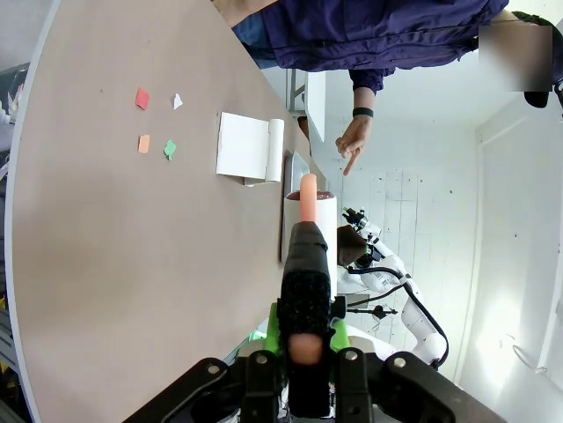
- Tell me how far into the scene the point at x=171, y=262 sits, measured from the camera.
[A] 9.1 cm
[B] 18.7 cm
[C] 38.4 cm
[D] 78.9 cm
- C
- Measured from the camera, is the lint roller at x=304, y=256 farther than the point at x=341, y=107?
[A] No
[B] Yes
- A
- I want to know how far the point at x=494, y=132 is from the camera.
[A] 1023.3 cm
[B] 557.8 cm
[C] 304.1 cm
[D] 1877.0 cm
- C
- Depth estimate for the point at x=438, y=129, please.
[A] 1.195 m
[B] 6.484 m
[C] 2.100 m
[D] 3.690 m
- D
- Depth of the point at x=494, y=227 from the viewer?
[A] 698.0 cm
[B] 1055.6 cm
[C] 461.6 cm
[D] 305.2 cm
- D
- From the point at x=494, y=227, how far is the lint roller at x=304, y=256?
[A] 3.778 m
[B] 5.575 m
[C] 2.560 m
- A
